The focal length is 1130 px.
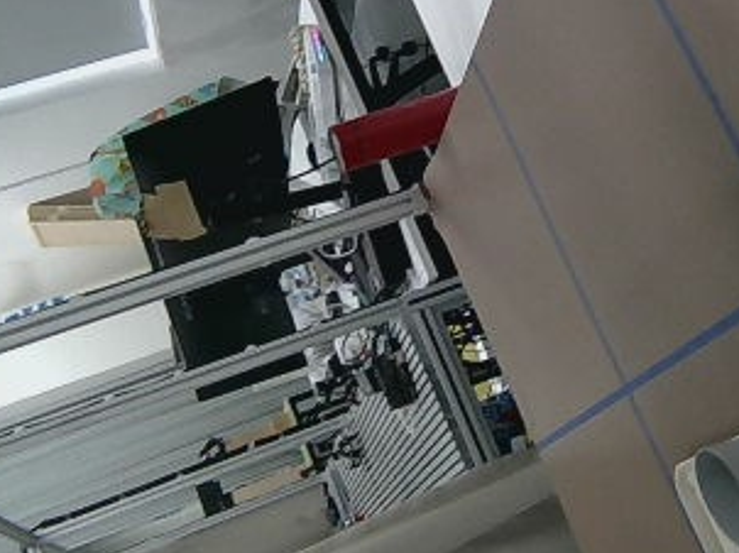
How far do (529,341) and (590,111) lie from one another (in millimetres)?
457

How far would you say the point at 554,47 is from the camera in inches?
40.20

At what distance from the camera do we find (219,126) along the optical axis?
232.1 cm

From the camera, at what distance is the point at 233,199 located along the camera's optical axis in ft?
8.053

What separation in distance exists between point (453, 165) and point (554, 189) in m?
0.311

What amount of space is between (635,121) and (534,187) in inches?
10.92

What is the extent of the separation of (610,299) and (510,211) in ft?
0.754

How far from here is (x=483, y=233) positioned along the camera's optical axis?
1.412 m

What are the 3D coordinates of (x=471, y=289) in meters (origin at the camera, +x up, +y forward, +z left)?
(-0.018, 1.558, -0.141)

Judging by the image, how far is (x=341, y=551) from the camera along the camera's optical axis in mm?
2024

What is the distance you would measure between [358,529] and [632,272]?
1.173 metres

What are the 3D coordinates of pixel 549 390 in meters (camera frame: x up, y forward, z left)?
(-0.139, 1.385, -0.221)

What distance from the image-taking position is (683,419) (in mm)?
1033

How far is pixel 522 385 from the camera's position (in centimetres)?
148.9

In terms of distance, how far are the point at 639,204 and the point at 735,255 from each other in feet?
0.458

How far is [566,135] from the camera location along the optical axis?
1.065m

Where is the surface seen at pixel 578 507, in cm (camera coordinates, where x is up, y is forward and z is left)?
(-29.3, 143.6, -26.6)

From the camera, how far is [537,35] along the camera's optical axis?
1046mm
